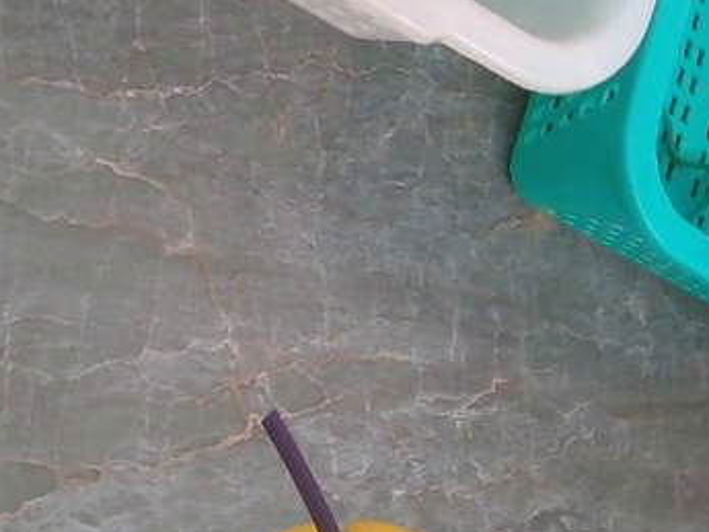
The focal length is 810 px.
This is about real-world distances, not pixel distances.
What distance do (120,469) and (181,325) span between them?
0.167ft

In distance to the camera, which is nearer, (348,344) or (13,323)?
(13,323)

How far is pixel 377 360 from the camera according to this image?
0.31 meters

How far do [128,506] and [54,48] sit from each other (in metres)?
0.15

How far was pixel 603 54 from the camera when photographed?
8.72 inches

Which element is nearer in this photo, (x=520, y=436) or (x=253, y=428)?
(x=253, y=428)

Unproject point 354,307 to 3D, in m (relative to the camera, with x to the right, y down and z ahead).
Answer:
(0.000, 0.015, 0.303)

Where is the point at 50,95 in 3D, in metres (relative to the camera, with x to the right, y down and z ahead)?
(-0.097, -0.054, 0.253)

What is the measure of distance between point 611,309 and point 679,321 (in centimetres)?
4.4

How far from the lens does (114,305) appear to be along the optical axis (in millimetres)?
261

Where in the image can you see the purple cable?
(303, 483)

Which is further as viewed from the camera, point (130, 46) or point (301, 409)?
point (301, 409)

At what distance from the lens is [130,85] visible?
0.871ft

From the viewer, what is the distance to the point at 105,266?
0.26 m

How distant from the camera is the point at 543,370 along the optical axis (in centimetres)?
34.4

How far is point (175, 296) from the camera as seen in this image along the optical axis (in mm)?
271

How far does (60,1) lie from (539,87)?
0.15 m

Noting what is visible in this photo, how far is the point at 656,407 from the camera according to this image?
37.5 centimetres
